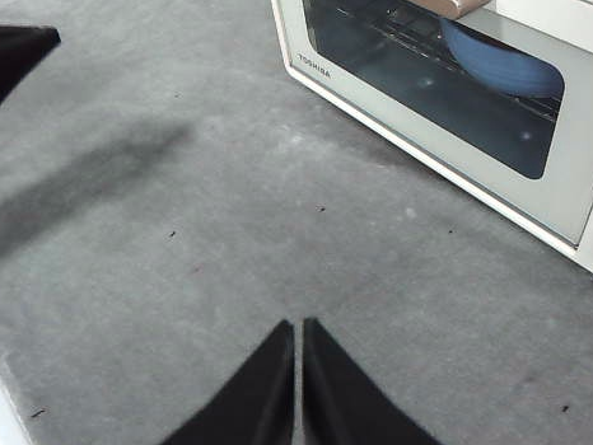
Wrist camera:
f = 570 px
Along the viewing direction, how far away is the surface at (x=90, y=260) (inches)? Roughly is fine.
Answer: 18 inches
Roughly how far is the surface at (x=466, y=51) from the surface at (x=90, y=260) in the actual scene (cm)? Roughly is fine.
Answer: 32 centimeters
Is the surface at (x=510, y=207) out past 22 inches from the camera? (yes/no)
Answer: no
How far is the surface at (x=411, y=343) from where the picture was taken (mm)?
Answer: 380 millimeters
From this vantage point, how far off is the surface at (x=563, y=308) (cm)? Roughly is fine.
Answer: 38 centimeters
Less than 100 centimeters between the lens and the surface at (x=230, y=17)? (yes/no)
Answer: yes
